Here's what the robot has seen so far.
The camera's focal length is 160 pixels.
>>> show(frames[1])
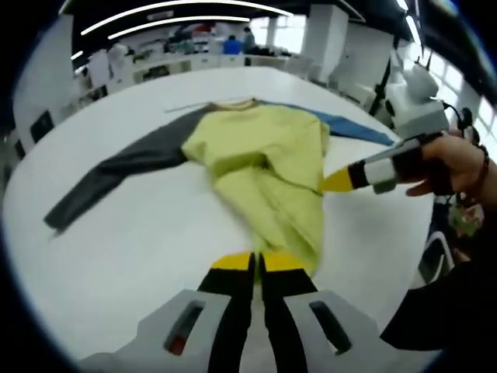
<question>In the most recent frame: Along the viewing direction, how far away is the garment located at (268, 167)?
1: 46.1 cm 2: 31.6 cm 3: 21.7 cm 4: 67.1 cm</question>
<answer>3</answer>
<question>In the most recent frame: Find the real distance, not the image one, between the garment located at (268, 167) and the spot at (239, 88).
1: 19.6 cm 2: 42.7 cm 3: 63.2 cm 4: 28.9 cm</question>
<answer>2</answer>
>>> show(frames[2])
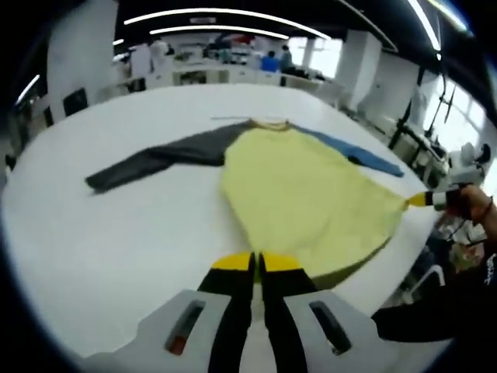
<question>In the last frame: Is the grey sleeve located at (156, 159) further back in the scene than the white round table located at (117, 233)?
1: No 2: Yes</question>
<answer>2</answer>
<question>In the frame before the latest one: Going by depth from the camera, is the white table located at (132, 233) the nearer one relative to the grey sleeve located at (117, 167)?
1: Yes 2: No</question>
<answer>1</answer>
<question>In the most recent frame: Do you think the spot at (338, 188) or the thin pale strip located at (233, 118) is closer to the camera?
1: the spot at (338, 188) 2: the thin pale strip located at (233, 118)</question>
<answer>1</answer>
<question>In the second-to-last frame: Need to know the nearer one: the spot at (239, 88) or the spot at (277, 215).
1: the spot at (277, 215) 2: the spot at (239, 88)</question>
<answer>1</answer>
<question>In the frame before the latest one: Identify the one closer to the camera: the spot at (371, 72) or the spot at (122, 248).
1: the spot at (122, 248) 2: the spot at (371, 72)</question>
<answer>1</answer>
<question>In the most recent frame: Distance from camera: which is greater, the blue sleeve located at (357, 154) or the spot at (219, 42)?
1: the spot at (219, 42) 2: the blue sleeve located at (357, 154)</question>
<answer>1</answer>
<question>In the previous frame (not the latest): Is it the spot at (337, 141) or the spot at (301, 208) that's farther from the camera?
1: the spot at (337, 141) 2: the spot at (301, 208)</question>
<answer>1</answer>
